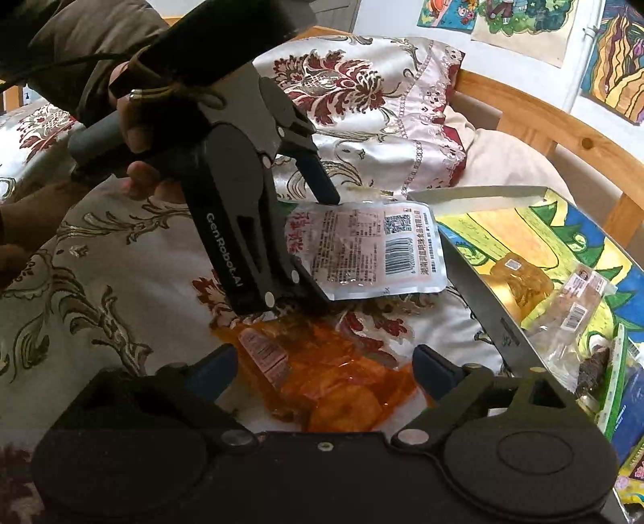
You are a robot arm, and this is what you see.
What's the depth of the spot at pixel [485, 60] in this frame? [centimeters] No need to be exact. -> 46 cm
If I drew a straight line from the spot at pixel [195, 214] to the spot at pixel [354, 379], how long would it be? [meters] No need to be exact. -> 0.10 m
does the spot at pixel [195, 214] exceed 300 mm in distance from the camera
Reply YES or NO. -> NO
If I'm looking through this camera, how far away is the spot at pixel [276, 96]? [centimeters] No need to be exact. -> 17 cm
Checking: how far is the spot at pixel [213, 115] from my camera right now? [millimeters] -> 108 mm
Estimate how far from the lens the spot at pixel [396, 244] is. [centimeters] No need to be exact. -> 21 cm
